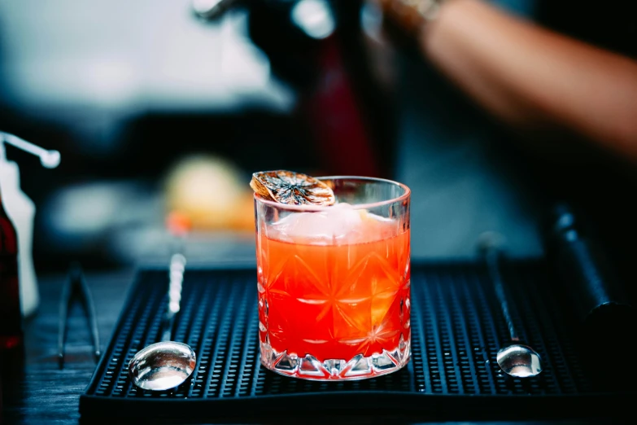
Prompt: Please report the distance between the lens and the ice cube.
Response: About 0.512 m

Prompt: Say the depth of the metal tongs.
Response: About 0.652 m

Prompt: What's nearer the camera in this picture, the surface at (466, 173) or the black rubber bar mat?
Response: The black rubber bar mat

Prompt: If I drew a straight line from the metal tongs at (88, 305) to the black rubber bar mat at (417, 387), how long would it be?
Response: About 0.253 m

Prompt: Identify the one closer to the camera: the cocktail glass or the surface at (594, 116).
Response: The cocktail glass

Prompt: The surface at (617, 208) is how far from the camera?
Response: About 0.748 m

